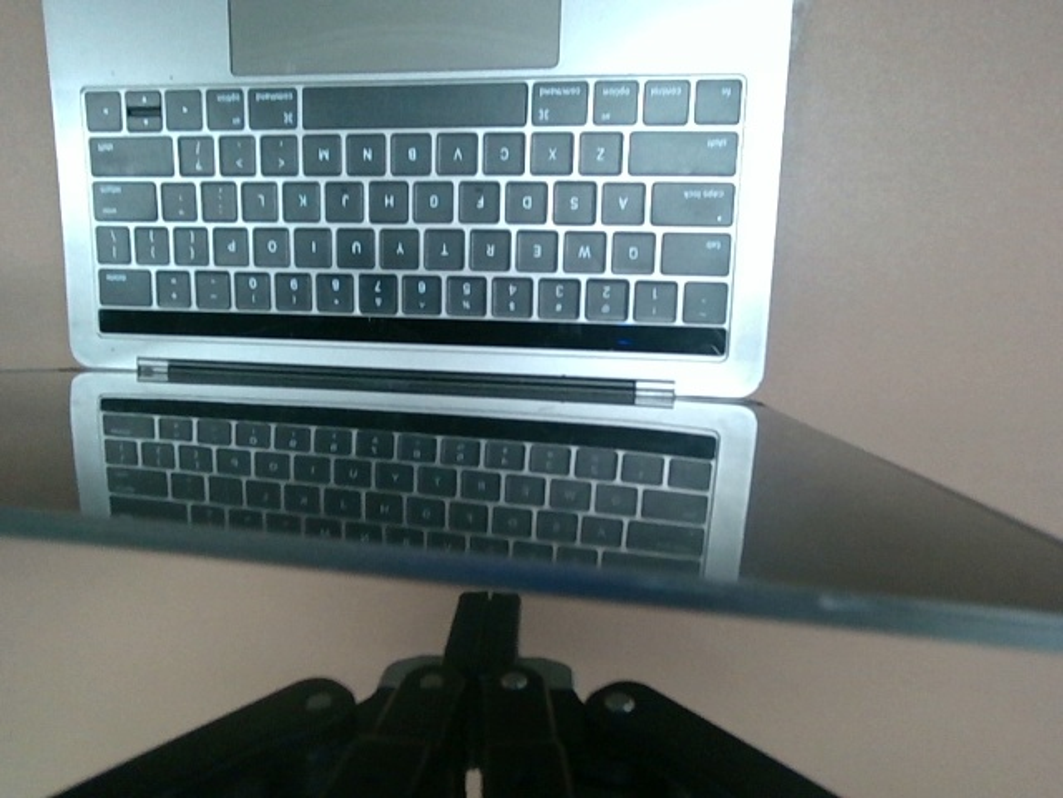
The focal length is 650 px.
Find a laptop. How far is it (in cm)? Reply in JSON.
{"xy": [515, 192], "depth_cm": 25.2}
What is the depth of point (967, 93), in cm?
23.2
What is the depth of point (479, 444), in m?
0.21
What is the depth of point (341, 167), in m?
0.26
